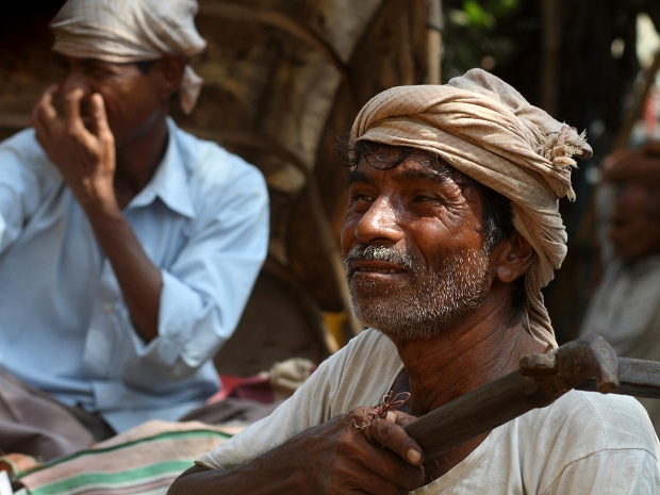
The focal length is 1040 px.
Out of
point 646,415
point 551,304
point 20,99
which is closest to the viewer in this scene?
point 646,415

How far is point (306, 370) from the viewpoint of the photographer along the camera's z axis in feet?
12.5

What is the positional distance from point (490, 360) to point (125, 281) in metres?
1.64

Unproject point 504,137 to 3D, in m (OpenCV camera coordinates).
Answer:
(0.37, -0.23, 2.23)

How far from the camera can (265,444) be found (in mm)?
2516

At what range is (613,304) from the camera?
613 centimetres

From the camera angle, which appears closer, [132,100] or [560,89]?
[132,100]

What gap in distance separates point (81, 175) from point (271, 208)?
5.97 feet

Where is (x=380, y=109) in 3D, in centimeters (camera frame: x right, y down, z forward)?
(11, -31, 237)

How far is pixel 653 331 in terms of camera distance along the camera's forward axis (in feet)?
18.5

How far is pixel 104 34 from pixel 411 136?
1884 mm

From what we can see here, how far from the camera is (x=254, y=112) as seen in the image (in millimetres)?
5340

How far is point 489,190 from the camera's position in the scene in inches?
91.2

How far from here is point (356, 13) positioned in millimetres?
4770

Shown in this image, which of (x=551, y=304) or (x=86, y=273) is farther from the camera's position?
(x=551, y=304)

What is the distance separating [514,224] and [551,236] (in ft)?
0.29

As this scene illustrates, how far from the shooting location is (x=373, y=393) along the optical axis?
2447mm

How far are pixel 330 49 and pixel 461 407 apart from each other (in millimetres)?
3252

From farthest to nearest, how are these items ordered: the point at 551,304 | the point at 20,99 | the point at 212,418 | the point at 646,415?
the point at 551,304
the point at 20,99
the point at 212,418
the point at 646,415

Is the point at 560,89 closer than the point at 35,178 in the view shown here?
No

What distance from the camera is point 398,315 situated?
2.22 meters

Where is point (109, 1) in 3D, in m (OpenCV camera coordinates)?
(-0.82, -0.91, 3.85)

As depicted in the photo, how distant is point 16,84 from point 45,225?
141 cm
